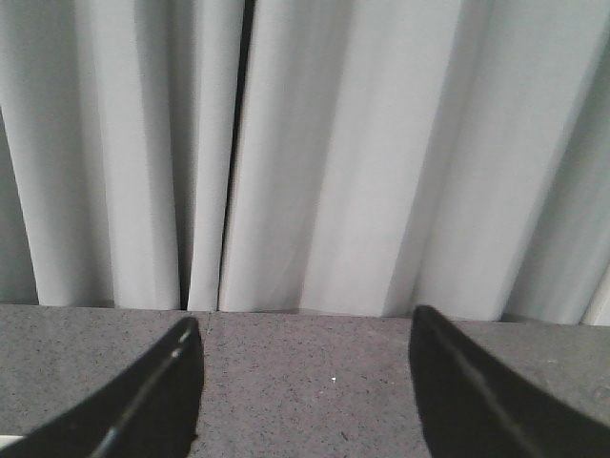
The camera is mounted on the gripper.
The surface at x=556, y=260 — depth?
About 0.686 meters.
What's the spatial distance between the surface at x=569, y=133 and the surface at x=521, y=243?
About 0.156 meters.
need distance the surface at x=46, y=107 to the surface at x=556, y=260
About 0.697 meters.
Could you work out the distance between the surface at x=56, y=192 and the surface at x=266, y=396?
About 0.352 meters.
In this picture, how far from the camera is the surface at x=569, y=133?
About 0.563 meters.
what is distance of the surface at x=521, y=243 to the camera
About 0.636 meters.
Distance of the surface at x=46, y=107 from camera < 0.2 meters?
No.
